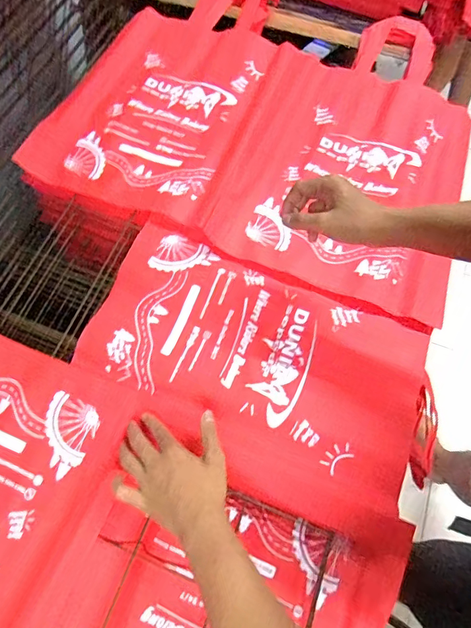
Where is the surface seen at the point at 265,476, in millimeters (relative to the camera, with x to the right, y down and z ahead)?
(36, 197, 533)

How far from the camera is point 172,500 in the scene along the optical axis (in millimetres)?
431

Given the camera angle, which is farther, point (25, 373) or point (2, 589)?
point (25, 373)

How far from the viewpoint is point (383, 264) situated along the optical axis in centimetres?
63.8

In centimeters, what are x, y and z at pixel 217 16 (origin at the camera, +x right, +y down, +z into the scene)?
(-4.0, -63.8, 92.1)

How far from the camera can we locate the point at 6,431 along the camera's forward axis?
1.752 ft

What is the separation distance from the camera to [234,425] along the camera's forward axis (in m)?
0.552

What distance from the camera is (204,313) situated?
0.615 m

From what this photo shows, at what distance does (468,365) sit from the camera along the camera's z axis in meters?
1.472

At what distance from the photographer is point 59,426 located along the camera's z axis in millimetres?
541

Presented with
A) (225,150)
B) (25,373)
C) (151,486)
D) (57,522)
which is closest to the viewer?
(151,486)

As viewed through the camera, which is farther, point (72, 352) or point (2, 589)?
point (72, 352)

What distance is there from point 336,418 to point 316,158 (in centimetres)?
43.0

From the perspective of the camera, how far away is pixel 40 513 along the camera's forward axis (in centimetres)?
50.2

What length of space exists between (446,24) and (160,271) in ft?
2.910

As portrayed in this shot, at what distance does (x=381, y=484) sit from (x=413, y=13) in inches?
37.37

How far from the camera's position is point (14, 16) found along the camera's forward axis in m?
0.560

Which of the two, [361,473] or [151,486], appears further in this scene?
[361,473]

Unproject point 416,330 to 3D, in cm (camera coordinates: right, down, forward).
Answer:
(24.9, 2.3, 61.2)

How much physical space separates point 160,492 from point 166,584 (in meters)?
0.135

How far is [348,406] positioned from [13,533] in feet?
1.401

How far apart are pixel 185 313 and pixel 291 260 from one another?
0.174m

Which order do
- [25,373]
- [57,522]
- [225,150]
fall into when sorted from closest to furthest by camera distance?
[57,522]
[25,373]
[225,150]
